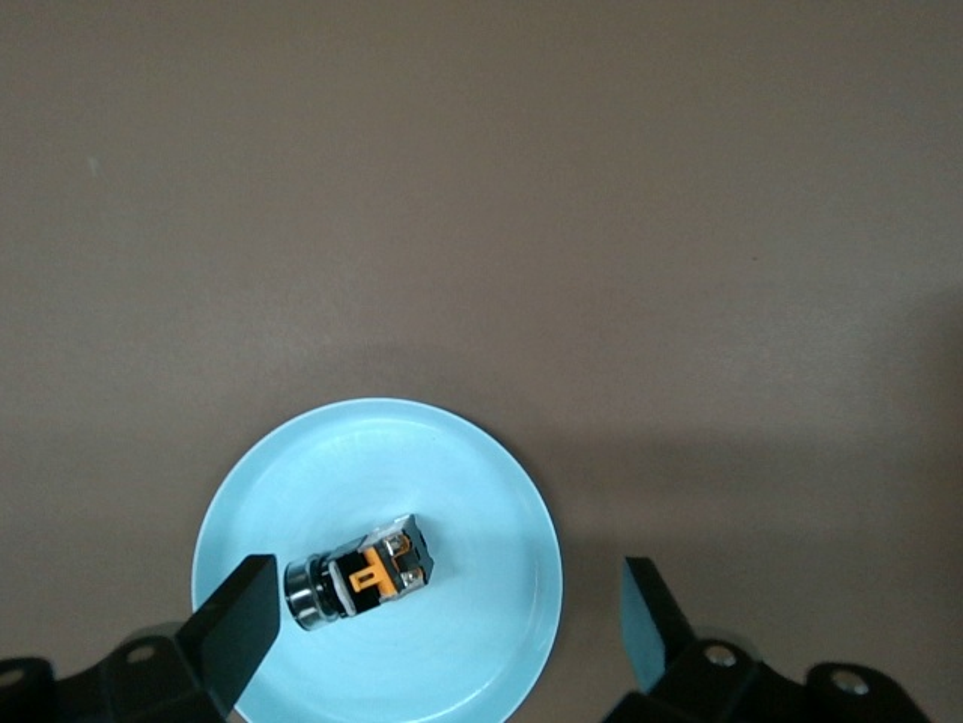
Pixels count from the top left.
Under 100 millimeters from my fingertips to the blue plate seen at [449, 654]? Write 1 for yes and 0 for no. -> 0
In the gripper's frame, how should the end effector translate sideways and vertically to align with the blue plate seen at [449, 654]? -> left 9 millimeters, down 99 millimeters
